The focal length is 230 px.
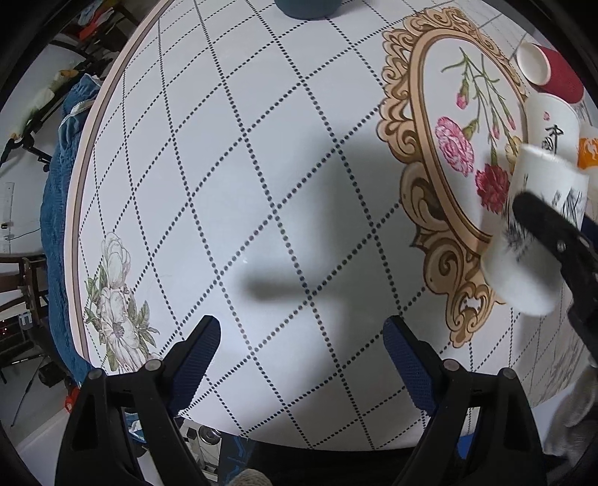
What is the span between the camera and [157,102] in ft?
0.62

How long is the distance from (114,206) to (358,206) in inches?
10.74

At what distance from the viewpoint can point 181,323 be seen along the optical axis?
0.21 m

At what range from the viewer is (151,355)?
0.22m

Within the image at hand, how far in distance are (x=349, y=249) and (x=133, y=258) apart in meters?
0.23

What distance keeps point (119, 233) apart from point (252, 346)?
20.1 cm

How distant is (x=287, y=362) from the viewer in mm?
206

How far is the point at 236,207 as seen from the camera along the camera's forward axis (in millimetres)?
196

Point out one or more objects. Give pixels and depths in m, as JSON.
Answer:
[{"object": "table", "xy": [262, 187], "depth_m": 0.192}]

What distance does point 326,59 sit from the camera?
173 mm

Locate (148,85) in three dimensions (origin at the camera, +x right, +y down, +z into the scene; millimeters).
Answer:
(-196, -215, 189)

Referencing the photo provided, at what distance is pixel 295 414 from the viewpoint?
0.21 m

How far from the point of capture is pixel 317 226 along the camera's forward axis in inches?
7.55

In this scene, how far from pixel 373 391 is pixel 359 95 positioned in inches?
11.79

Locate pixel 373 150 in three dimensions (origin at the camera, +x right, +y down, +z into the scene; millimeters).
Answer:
(64, -88, 180)
